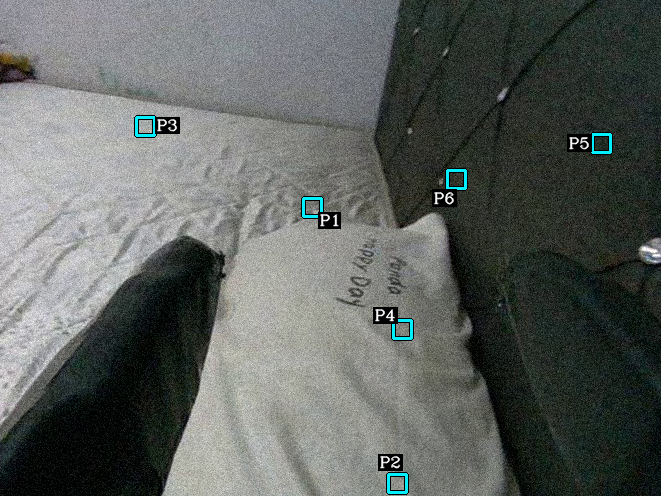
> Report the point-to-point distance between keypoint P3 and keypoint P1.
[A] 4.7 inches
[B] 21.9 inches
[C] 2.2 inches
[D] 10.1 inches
B
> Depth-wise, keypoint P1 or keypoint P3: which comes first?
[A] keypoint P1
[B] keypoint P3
A
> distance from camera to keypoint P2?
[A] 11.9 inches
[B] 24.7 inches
A
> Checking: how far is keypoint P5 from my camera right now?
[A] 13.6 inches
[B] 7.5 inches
A
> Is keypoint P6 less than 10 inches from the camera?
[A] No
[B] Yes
A
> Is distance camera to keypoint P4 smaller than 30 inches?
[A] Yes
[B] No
A
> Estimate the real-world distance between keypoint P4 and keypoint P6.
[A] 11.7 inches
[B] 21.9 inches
A
